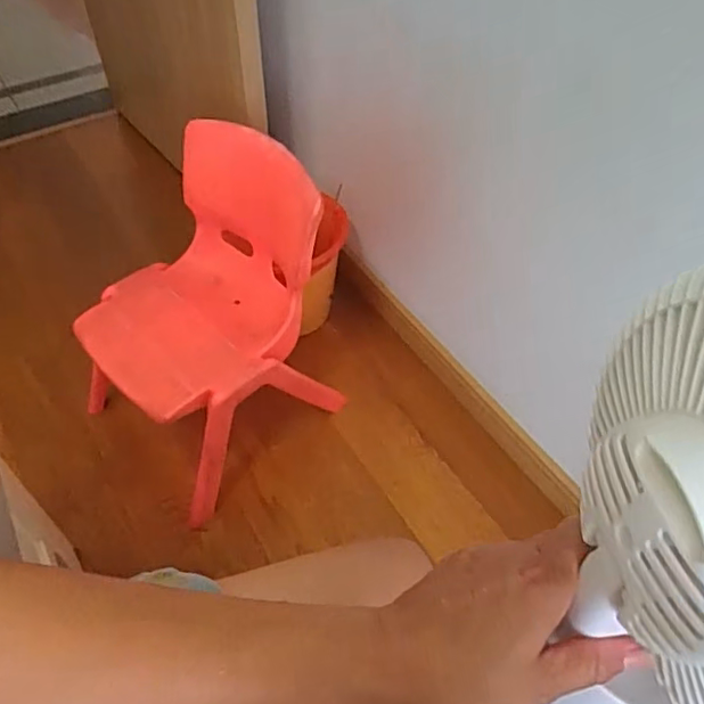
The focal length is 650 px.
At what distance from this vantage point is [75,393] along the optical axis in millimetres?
1219

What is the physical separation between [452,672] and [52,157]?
185.6cm

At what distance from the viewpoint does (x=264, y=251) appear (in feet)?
3.416

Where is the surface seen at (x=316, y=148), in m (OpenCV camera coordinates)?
(-0.064, -0.364, 1.154)

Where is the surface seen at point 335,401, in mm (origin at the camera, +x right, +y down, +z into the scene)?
(-30, 89, 1156)

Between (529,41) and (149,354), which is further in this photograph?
(149,354)

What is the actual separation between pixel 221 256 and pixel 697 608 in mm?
943

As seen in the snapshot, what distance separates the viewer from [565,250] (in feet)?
3.611

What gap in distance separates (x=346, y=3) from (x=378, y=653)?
0.777 m

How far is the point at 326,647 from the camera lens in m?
0.282

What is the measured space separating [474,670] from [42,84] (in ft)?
6.652

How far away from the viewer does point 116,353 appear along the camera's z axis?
38.28 inches

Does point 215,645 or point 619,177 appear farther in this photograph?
point 619,177

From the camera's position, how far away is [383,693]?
0.924ft

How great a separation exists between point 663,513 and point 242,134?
820 mm

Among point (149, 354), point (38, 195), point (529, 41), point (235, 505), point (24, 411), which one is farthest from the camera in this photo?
point (38, 195)

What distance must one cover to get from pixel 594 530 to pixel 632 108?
2.512 feet

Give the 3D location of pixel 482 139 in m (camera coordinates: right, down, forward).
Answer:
(0.195, -0.318, 0.966)

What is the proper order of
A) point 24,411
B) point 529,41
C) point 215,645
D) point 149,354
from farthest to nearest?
point 24,411 > point 149,354 > point 529,41 > point 215,645

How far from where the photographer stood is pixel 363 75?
3.077 feet

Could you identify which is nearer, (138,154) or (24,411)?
(24,411)

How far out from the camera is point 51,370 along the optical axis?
1.234 meters

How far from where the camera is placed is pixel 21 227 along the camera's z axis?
161.0 cm
